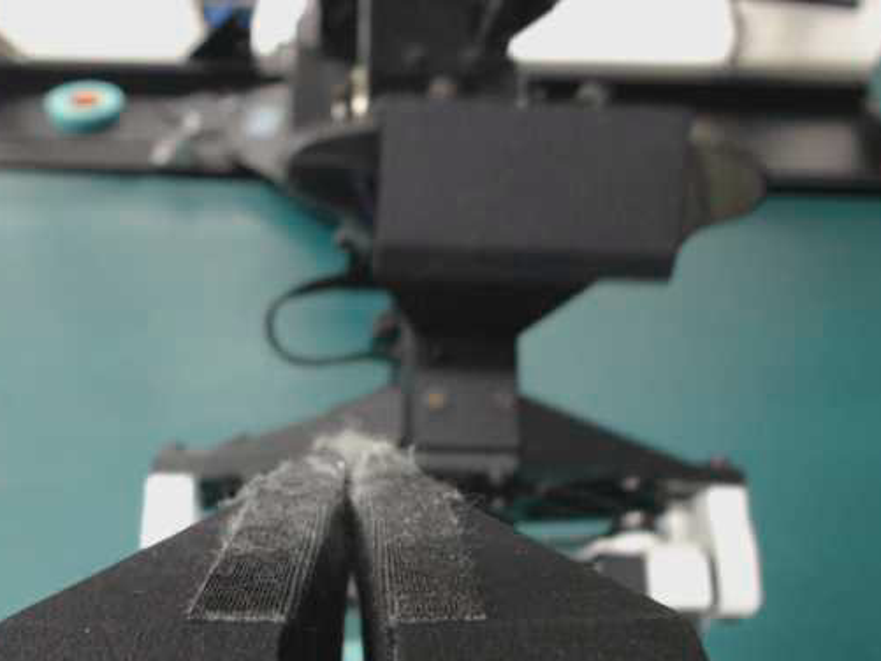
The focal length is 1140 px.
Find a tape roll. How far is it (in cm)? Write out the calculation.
Location: (83, 106)
Edges: (43, 107), (123, 107)
Apparent size = 123 - 43 = 80 px
Actual size ≈ 6.0 cm
Distance = focal length · actual size / apparent size = 1140 · 6.0 / 80 = 85.5 cm
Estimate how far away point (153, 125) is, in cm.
83.6
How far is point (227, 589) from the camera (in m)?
0.074
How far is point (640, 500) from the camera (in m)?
0.261
